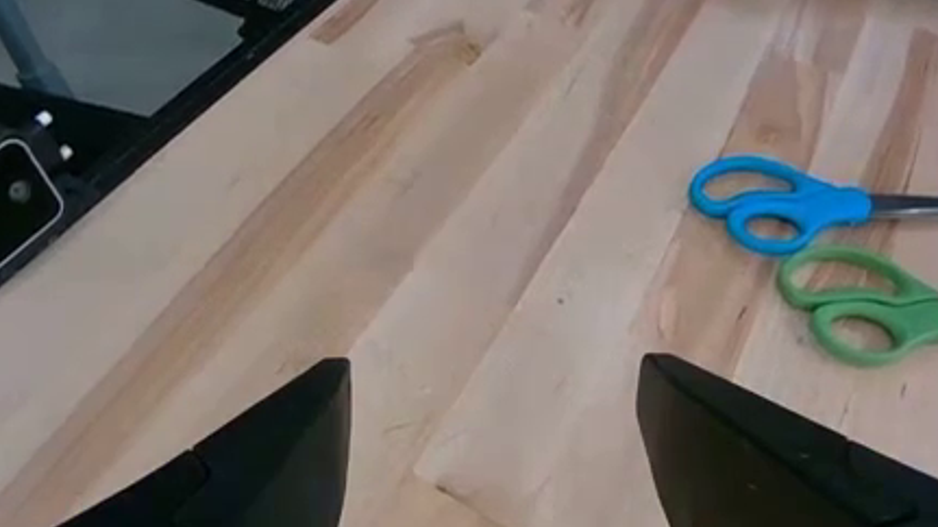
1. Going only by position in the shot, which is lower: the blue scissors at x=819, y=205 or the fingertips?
the fingertips
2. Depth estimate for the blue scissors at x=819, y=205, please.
0.314 meters
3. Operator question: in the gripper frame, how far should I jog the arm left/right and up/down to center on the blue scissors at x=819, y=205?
0.154 meters to the right, then 0.027 meters down
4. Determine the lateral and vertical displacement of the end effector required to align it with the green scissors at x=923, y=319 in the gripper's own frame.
0.179 meters to the right, then 0.060 meters down
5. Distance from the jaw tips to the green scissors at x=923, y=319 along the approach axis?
0.160 meters
